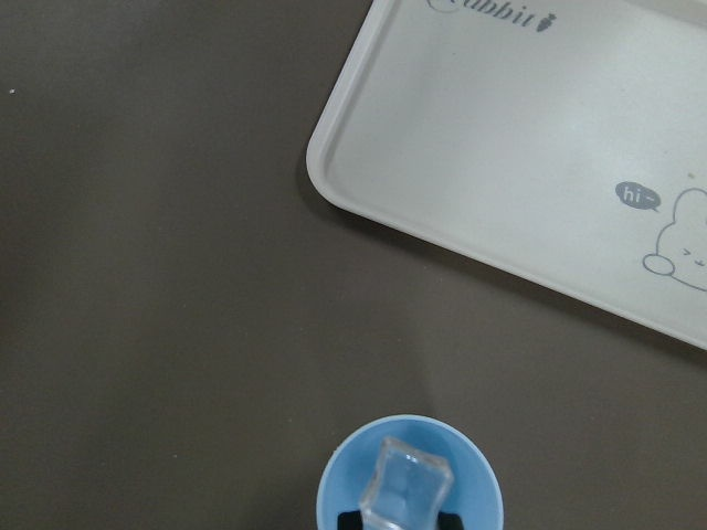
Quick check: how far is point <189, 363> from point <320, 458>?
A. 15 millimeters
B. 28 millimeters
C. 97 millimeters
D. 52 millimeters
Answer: C
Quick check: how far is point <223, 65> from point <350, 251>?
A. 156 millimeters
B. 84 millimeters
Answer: A
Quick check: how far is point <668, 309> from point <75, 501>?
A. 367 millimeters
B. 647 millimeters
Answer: A
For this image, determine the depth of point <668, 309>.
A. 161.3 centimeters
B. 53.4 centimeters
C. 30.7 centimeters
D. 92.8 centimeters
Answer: C
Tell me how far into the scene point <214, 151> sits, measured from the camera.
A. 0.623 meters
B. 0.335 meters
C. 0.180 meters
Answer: B
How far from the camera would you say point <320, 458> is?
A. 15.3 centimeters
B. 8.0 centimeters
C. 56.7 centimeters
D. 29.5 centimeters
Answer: D
